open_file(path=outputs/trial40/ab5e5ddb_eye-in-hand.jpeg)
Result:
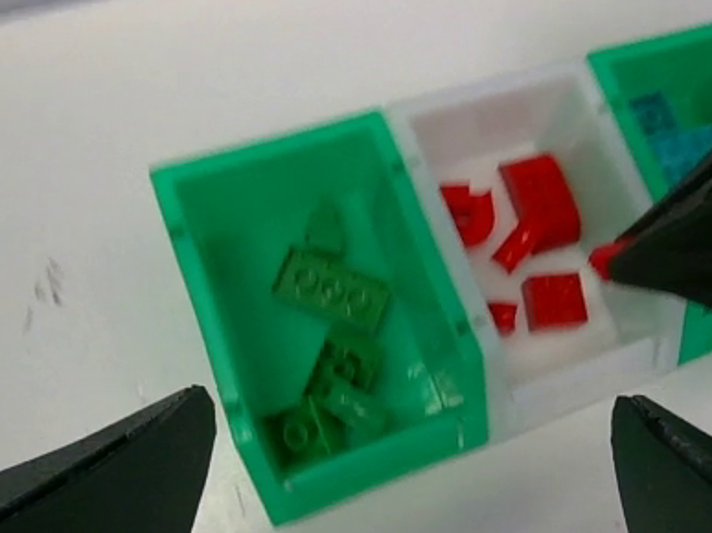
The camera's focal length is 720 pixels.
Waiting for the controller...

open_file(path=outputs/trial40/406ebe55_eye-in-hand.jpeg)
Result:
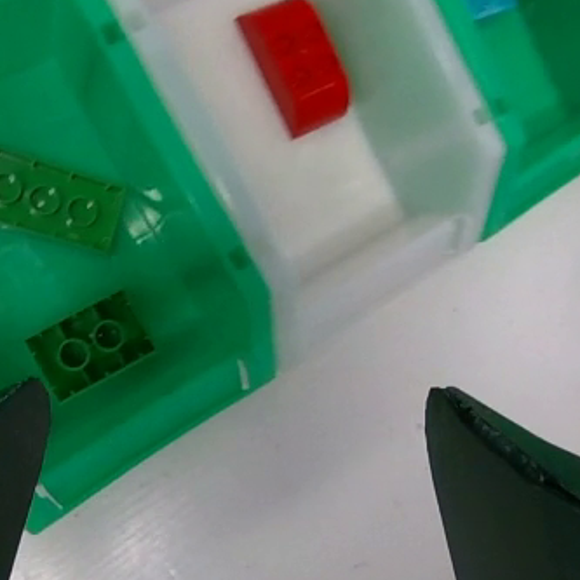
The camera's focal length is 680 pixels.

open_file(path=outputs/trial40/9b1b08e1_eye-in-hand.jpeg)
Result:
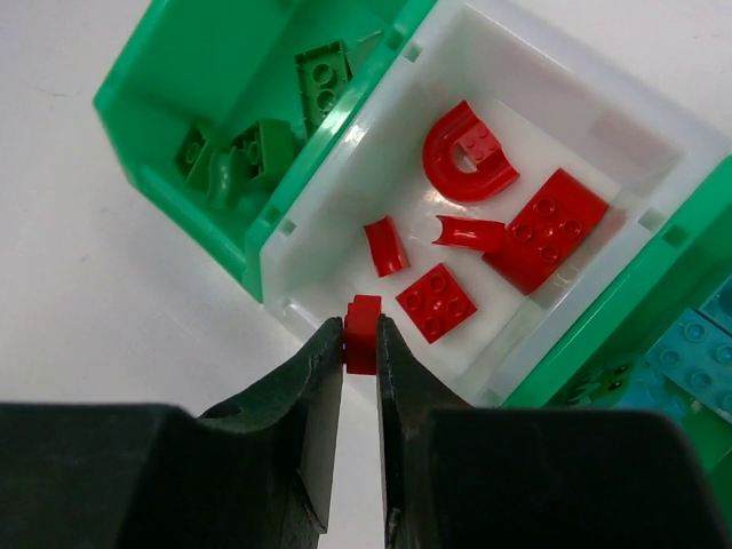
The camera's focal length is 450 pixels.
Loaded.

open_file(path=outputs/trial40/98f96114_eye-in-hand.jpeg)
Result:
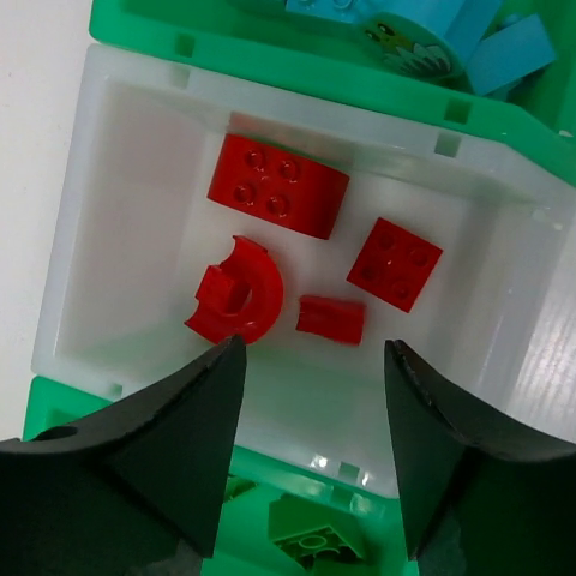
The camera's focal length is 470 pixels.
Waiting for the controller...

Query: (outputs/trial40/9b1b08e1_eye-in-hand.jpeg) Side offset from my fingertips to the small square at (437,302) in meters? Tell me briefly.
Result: 0.038m right.
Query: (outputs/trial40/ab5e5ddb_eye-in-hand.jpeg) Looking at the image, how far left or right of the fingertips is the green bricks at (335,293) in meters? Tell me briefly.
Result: I'd say 0.056m left.
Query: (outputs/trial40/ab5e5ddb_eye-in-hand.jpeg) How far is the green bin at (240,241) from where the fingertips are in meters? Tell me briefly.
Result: approx 0.297m
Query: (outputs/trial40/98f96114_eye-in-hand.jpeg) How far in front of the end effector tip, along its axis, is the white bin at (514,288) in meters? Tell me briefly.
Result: Something like 0.031m.
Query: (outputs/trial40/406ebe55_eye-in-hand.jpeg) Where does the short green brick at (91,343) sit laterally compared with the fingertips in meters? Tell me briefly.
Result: 0.067m left, roughly.
